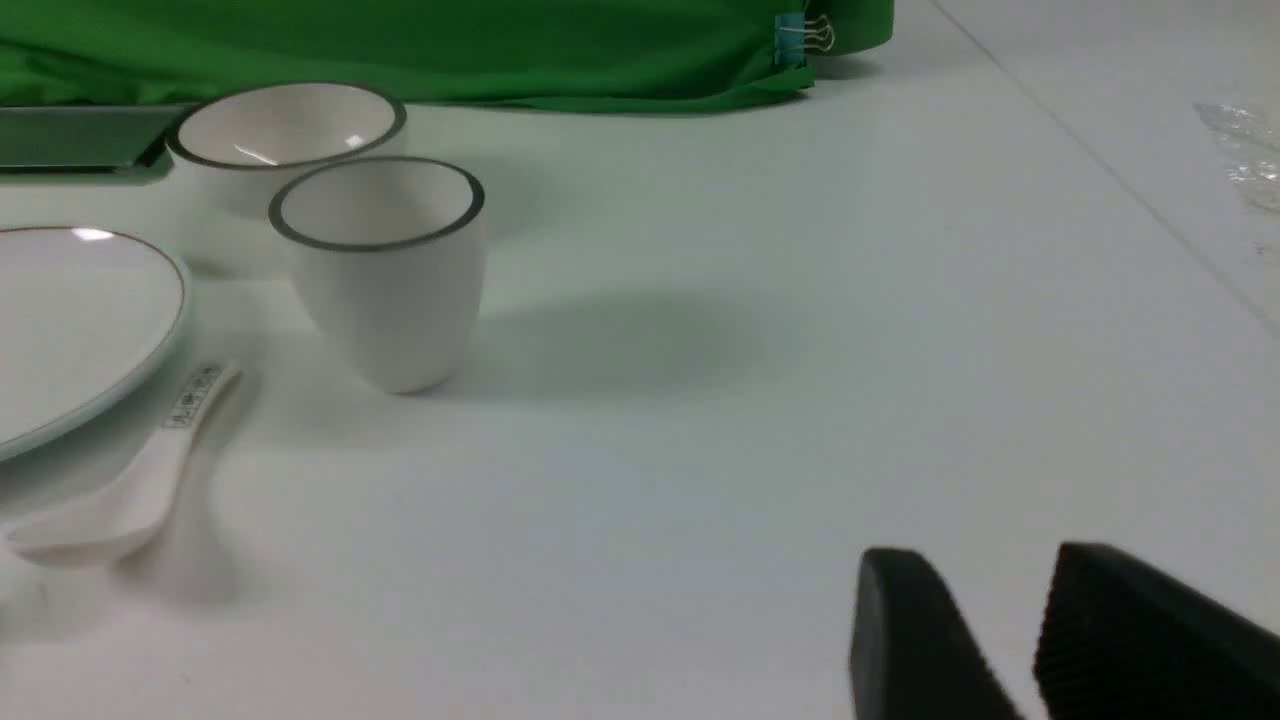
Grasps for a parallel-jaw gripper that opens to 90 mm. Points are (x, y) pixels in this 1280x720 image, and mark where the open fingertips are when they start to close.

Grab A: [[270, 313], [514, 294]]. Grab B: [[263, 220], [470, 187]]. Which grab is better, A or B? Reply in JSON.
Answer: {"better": "A", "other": "misses"}

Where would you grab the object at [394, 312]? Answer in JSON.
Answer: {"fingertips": [[263, 275], [503, 240]]}

